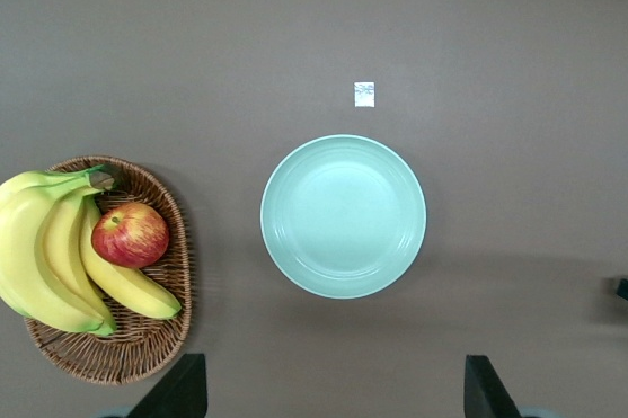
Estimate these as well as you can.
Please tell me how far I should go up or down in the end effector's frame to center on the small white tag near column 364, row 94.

up by 0.157 m

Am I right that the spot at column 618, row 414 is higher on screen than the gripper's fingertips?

no

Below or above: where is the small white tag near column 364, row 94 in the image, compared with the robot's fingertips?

above

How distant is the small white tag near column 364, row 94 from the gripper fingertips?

roughly 0.417 m

